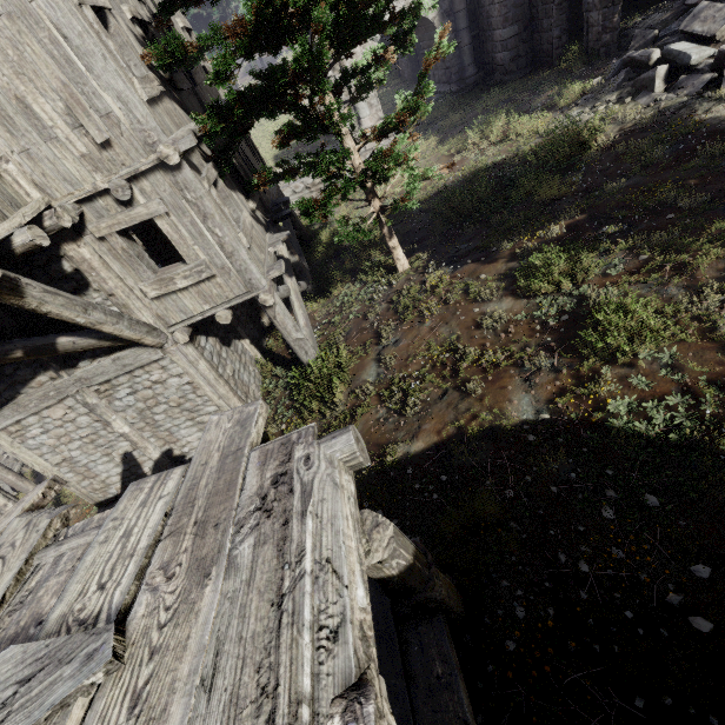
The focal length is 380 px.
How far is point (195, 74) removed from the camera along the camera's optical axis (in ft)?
32.4

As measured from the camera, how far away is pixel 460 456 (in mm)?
5809

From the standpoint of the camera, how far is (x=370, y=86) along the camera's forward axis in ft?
27.0

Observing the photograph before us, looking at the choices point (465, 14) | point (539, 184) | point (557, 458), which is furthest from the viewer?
point (465, 14)

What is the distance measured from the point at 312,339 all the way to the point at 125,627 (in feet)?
26.6

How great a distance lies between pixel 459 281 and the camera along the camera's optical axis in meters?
8.85

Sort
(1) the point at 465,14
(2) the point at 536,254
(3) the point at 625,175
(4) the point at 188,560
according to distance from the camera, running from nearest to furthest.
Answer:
(4) the point at 188,560, (2) the point at 536,254, (3) the point at 625,175, (1) the point at 465,14

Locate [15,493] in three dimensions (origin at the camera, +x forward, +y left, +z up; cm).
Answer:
(1405, 1294, -490)

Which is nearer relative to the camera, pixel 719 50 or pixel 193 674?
pixel 193 674

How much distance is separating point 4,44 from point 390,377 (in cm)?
772

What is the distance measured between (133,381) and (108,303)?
6.35 feet

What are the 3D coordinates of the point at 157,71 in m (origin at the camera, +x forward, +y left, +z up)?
(7.43, 4.00, 5.68)

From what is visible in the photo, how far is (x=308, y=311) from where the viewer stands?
12.8 metres

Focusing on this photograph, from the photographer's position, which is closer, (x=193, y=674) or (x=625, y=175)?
(x=193, y=674)

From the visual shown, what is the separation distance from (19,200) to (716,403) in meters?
10.2

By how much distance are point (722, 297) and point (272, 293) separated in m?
7.39

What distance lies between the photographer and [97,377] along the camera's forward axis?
318 inches

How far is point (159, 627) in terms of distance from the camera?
1650 millimetres

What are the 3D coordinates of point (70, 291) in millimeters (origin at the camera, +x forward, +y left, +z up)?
(6965, 5380, 1309)

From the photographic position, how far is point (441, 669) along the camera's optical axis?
11.2 feet

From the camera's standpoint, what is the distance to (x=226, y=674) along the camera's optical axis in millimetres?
1400

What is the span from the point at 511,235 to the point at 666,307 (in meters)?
3.95
